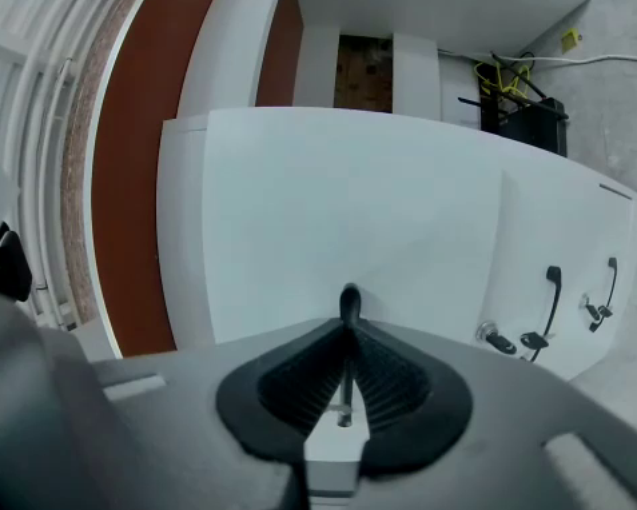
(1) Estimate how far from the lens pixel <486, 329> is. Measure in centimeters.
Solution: About 14.4 centimeters.
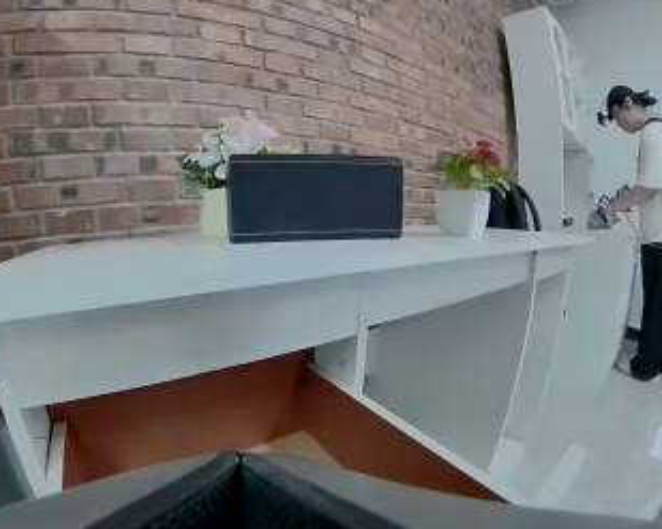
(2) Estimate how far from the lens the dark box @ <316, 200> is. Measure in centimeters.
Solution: About 38.9 centimeters.
